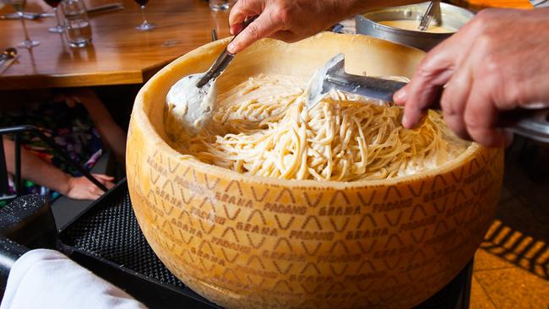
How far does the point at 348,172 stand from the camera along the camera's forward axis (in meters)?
0.74

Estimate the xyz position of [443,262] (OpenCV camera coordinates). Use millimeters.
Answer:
(244, 156, 654)

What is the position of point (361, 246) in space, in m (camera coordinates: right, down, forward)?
(0.11, 0.12, 0.59)

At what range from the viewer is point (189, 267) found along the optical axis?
0.67 metres

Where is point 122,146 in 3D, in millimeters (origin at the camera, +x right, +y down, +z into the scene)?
(-715, -38, 2141)

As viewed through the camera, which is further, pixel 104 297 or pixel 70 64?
pixel 70 64

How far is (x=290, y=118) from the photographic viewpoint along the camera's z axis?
84cm

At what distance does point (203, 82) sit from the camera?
888mm

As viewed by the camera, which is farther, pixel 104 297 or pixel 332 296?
pixel 332 296

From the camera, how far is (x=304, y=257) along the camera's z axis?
0.59m

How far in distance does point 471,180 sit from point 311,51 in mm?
542

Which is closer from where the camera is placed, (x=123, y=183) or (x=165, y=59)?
(x=123, y=183)

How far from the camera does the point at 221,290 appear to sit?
2.19ft

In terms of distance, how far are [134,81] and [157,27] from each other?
0.62 meters

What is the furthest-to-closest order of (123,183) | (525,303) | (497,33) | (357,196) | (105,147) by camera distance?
(105,147), (525,303), (123,183), (357,196), (497,33)

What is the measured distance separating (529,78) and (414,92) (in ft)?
0.46

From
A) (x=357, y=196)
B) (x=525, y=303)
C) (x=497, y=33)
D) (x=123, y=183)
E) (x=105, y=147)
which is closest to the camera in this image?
(x=497, y=33)

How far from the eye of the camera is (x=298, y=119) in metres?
0.81

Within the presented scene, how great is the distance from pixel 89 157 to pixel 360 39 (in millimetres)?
1378

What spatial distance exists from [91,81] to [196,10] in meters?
0.97

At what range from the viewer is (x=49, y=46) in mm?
2064

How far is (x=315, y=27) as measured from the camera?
3.39ft

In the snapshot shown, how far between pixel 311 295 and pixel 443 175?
242mm
